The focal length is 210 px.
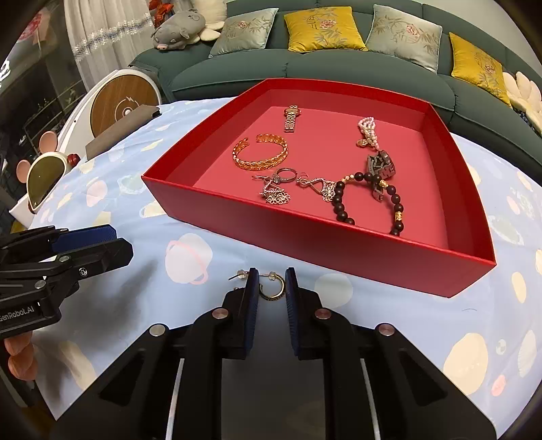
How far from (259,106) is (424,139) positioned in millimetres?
232

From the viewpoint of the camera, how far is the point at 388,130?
22.4 cm

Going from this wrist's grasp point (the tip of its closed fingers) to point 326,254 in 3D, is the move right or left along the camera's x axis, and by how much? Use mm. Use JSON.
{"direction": "right", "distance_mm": 30}

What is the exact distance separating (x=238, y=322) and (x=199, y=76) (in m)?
1.150

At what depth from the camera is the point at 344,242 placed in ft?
0.317

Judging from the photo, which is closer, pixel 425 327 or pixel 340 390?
pixel 340 390

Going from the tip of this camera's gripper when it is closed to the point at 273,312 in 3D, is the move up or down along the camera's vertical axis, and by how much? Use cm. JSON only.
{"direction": "down", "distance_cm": 1.9}

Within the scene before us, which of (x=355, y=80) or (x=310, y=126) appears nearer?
(x=310, y=126)

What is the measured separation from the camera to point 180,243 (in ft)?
0.510

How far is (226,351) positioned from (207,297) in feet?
0.220

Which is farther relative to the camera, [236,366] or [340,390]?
[236,366]

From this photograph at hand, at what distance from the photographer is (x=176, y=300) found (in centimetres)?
12.6

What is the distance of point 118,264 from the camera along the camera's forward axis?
4.08 inches

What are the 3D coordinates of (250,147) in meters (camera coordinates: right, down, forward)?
(-0.024, -0.081, 0.225)

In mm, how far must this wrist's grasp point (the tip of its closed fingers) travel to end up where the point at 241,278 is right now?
21

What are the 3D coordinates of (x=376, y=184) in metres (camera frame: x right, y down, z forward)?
(0.086, -0.028, 0.153)

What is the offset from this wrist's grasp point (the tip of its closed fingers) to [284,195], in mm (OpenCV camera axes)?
(10, -56, 41)

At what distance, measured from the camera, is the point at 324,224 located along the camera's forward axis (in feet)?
0.302

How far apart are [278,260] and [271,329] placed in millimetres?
46

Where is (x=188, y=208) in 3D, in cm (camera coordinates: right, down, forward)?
(-5.8, -0.8, 14.0)

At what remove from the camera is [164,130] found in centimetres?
29.8

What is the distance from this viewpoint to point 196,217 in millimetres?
146

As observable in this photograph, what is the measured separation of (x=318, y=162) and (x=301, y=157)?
0.019 metres

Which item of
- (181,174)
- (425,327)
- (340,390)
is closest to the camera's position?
(340,390)

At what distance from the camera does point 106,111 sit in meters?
0.689

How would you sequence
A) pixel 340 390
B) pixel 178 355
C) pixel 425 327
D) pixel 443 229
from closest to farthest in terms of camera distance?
pixel 340 390 < pixel 178 355 < pixel 425 327 < pixel 443 229

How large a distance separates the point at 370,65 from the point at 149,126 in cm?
79.5
